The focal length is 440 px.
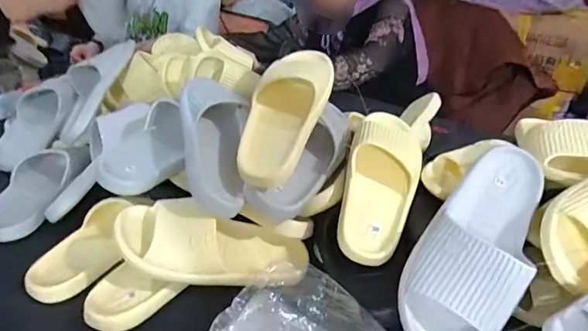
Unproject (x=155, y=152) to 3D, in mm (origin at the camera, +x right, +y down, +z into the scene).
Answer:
(-198, -18, 631)

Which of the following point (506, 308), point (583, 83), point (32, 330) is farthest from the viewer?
point (583, 83)

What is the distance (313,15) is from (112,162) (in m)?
0.862

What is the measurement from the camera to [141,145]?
637 mm

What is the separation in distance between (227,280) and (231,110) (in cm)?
29.7

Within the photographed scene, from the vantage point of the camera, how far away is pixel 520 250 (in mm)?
502

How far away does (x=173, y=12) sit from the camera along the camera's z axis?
1.455m

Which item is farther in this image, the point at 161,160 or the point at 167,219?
the point at 161,160

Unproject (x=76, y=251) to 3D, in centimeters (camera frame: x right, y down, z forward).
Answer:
(-31.0, 12.3, 63.0)

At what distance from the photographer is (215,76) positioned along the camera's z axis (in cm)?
78.8

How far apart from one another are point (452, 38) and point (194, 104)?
3.965 feet

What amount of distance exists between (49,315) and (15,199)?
252 millimetres

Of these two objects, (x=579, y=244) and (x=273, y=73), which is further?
(x=273, y=73)

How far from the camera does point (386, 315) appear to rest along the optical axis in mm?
509

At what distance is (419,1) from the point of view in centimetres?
153.9

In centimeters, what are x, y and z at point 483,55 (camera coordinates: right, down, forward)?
(65.0, -37.7, 150.7)

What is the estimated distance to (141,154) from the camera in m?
0.623

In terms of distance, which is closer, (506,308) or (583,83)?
(506,308)

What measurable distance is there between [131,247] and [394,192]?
0.347m

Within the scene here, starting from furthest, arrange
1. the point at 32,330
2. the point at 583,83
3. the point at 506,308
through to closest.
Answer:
the point at 583,83, the point at 32,330, the point at 506,308

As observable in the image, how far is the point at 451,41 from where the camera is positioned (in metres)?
1.545

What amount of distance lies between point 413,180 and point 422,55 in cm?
80.8

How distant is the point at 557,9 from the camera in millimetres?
2201
